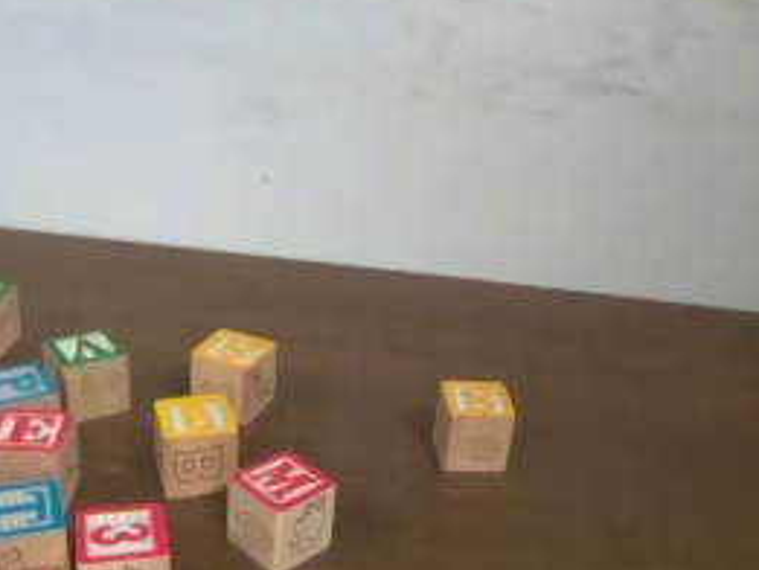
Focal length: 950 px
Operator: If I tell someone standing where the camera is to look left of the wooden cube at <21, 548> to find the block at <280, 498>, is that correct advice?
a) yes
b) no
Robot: b)
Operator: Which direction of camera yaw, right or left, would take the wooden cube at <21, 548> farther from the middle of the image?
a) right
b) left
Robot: a)
